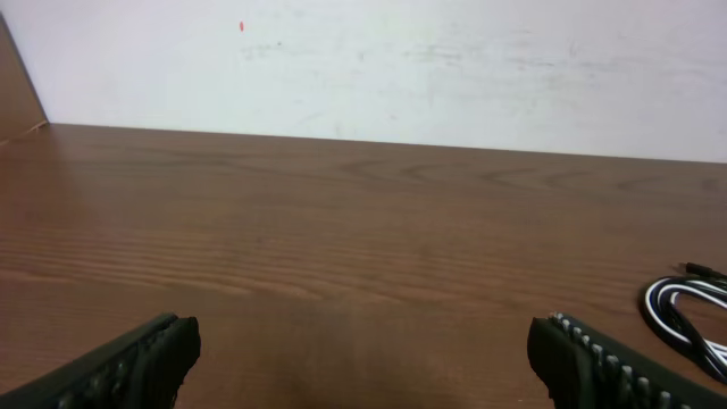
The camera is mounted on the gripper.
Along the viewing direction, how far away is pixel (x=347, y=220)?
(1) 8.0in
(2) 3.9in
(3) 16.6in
3
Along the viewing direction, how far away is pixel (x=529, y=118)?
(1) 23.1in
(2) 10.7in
1
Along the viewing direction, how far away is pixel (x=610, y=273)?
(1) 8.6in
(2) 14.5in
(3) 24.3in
2
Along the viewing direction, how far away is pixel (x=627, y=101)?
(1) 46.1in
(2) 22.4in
2
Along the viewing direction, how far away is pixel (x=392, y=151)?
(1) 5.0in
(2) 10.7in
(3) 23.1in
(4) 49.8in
3
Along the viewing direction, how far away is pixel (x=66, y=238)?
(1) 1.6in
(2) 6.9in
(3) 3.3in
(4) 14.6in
4
